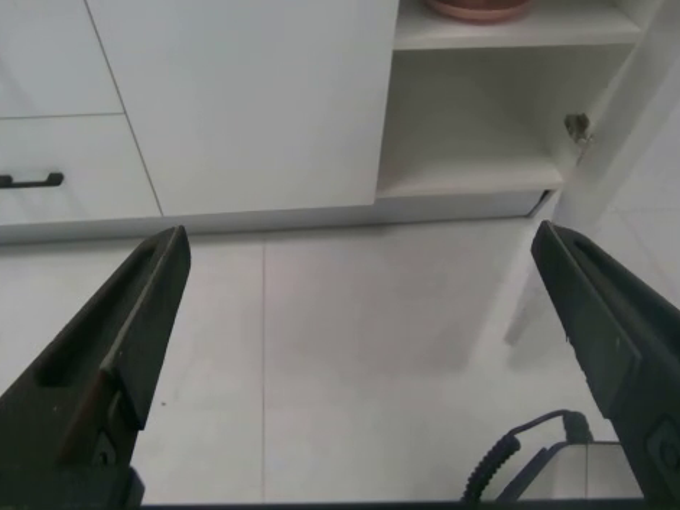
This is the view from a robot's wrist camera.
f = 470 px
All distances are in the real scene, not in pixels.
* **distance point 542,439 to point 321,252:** 0.504 m.
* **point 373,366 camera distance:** 0.789 m.
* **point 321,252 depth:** 0.943 m.
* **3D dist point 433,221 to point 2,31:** 0.793 m.
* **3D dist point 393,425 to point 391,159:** 0.504 m.
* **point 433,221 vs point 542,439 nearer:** Point 542,439.
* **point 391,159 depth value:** 0.946 m.
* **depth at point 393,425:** 0.724 m.
